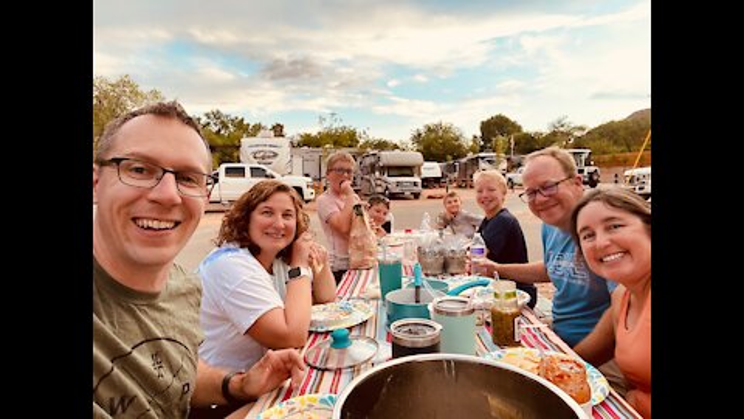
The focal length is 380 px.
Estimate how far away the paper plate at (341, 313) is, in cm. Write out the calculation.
Opposite edges: (310, 320), (373, 307)
True span: about 31.0 cm
Span in the image = sqrt((373 - 310)^2 + (320 - 307)^2) = 64 px
Distance from the camera = focal length * true span / span in the image = 380 * 31.0 / 64 = 184.1 cm
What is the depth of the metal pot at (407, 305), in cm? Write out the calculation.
Opposite edges: (384, 299), (433, 299)
True span: about 18.6 cm
Span in the image = 433 - 384 = 49 px
Distance from the camera = focal length * true span / span in the image = 380 * 18.6 / 49 = 144.2 cm
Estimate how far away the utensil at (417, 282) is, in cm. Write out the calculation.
Opposite edges: (417, 262), (418, 303)
True span: about 15.7 cm
Span in the image = sqrt((418 - 417)^2 + (303 - 262)^2) = 41 px
Distance from the camera = focal length * true span / span in the image = 380 * 15.7 / 41 = 145.5 cm
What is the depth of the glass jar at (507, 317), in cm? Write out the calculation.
Opposite edges: (504, 279), (504, 347)
True span: about 27.4 cm
Span in the image = 347 - 279 = 68 px
Distance from the camera = focal length * true span / span in the image = 380 * 27.4 / 68 = 153.1 cm
